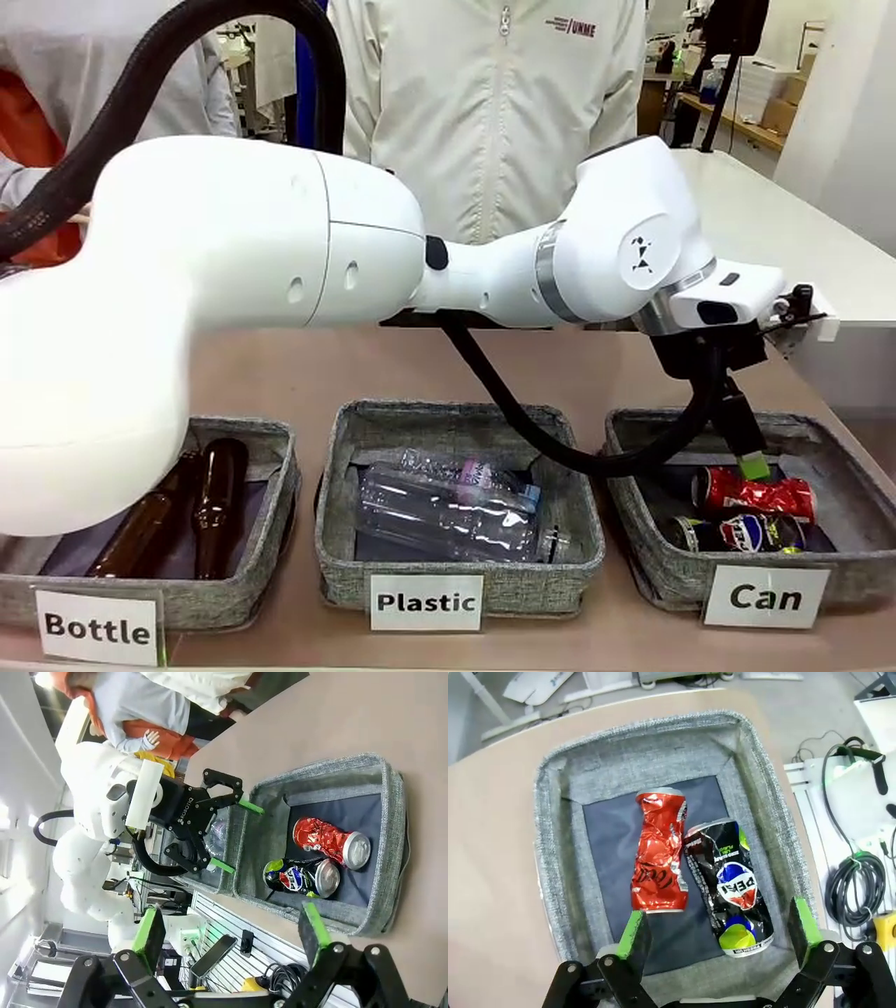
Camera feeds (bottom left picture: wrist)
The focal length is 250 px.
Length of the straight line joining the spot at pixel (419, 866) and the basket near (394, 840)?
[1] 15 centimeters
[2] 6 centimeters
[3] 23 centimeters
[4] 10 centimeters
2
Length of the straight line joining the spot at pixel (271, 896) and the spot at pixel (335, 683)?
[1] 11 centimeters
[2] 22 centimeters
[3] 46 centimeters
3
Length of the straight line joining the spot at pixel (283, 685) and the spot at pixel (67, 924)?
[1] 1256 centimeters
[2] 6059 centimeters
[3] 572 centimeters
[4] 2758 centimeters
3
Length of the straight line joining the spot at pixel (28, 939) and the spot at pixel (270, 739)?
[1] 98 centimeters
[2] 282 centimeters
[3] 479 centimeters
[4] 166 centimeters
3
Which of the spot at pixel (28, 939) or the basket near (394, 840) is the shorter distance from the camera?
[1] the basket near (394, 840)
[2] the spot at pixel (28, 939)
1
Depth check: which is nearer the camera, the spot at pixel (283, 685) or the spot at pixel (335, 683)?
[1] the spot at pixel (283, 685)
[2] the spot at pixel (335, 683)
2
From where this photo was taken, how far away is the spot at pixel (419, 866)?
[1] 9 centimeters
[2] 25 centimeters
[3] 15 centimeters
2
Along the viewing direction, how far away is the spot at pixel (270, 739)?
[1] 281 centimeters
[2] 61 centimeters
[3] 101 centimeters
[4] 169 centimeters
2
